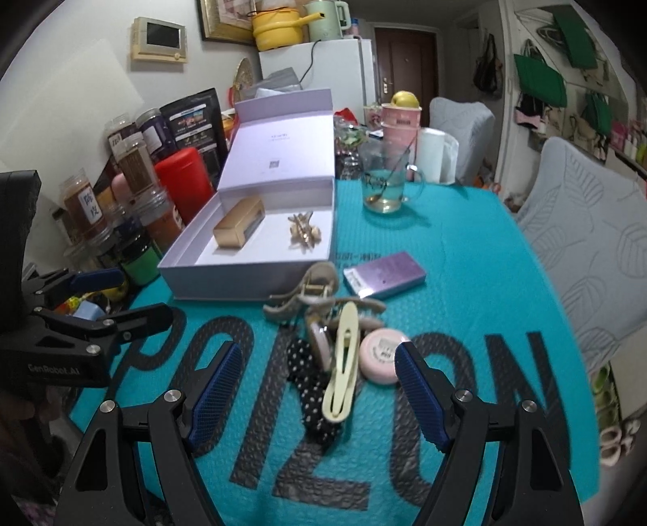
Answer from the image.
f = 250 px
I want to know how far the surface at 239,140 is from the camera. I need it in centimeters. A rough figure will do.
About 47cm.

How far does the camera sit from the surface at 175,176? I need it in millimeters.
Its depth is about 371mm.

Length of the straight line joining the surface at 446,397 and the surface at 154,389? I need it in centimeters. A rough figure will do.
I get 27cm.

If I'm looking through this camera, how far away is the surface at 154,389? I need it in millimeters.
Somewhere near 207mm.

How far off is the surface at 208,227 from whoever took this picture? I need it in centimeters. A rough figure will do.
It's roughly 40cm from the lens.

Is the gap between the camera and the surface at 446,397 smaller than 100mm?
yep

